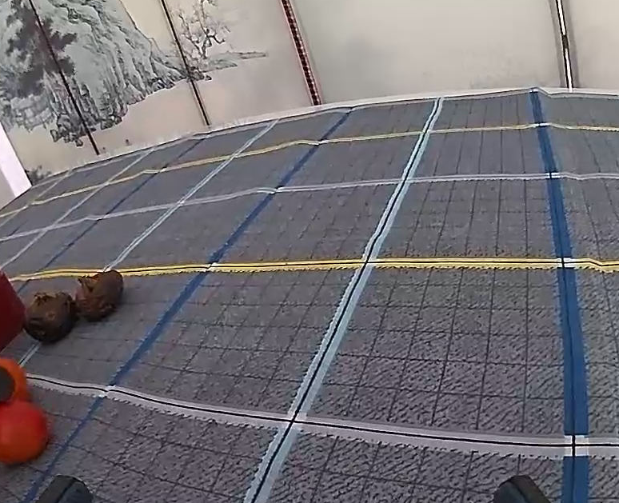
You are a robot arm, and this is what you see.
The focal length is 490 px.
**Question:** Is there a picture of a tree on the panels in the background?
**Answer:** Yes, a tree is depicted on the background panels.

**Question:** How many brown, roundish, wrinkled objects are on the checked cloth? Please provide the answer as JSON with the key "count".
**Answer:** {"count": 2}

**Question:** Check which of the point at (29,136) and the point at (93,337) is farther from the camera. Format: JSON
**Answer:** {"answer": "point at (29,136)"}

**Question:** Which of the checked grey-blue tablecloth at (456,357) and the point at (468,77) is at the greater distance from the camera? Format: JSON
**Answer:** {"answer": "point at (468,77)"}

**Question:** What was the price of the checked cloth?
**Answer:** The price of the cloth cannot be determined from the photo.

